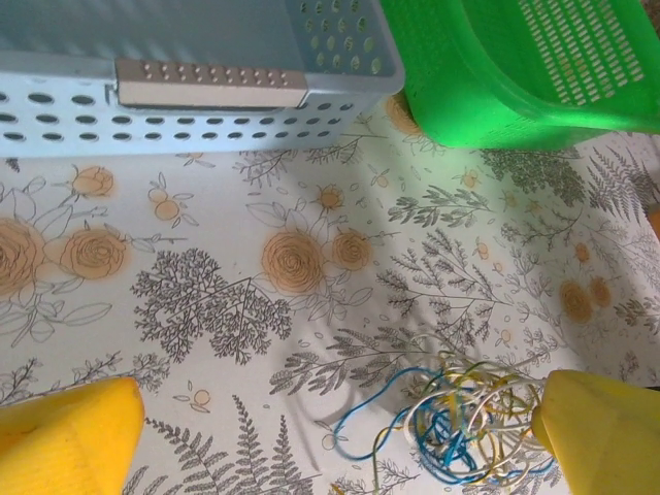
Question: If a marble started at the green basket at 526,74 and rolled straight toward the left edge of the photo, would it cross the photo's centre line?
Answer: Yes.

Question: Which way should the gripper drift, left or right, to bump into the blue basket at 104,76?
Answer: Left.

